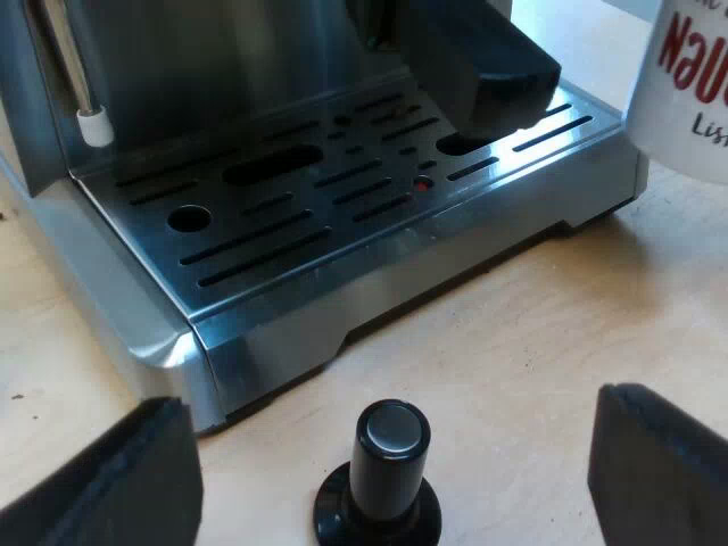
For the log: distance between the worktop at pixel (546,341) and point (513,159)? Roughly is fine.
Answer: ~97 millimetres
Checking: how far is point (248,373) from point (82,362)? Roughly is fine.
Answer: Approximately 88 millimetres.
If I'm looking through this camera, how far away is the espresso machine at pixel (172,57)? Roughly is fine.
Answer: It's about 318 millimetres away.
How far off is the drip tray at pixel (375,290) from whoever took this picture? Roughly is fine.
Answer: I'd say 308 millimetres.
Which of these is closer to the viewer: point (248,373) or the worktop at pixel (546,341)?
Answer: Pretty sure it's point (248,373).
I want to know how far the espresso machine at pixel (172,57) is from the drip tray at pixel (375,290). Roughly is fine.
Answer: Looks like 142 millimetres.
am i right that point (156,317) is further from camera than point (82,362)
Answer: no
